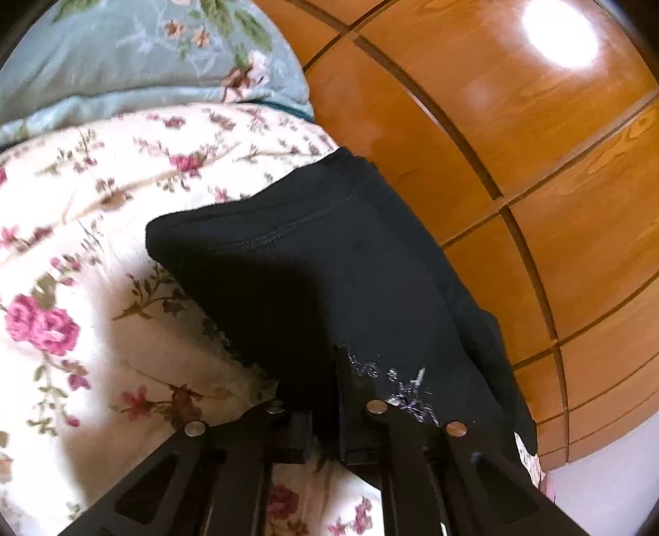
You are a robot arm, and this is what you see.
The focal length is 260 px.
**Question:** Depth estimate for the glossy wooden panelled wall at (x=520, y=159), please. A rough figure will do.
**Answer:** 0.30 m

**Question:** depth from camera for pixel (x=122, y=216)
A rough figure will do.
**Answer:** 0.08 m

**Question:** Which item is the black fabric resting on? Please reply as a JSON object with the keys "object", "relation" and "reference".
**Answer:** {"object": "black fabric", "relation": "on", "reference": "floral bedding"}

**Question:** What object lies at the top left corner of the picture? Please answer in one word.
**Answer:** Pillow

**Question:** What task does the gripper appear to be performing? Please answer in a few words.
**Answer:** Handling a black garment

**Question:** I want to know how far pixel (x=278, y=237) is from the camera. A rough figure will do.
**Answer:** 0.13 m

